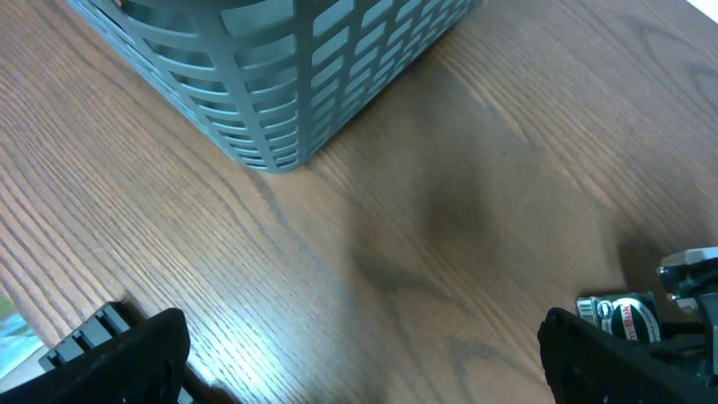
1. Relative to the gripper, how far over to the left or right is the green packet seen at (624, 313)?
Seen from the wrist camera, the green packet seen at (624, 313) is offset from the fingertips by 0.238 m to the right.
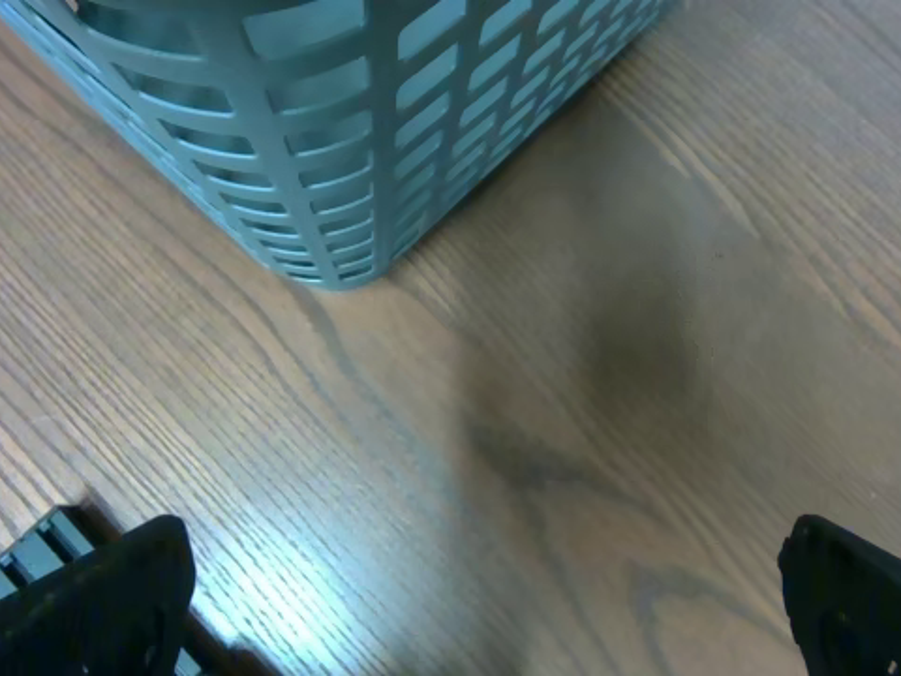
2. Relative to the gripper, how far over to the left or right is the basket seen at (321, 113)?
Seen from the wrist camera, the basket seen at (321, 113) is offset from the fingertips by 0.044 m to the left.
